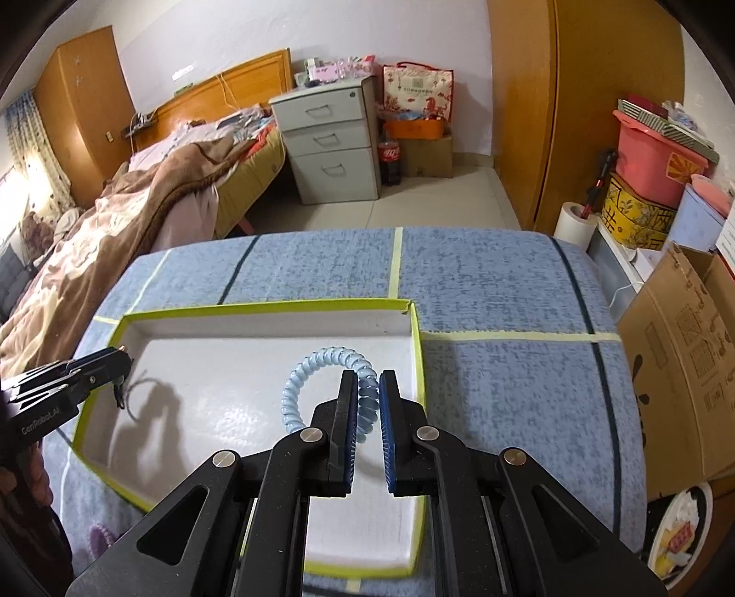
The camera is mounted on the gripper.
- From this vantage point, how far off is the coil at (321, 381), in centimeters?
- 17.7 cm
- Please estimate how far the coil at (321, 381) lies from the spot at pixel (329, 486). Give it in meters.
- 0.119 m
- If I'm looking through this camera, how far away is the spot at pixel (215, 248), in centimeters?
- 29.8 cm
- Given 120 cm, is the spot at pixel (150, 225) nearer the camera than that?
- yes
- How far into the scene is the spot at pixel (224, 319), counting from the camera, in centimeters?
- 19.6 cm
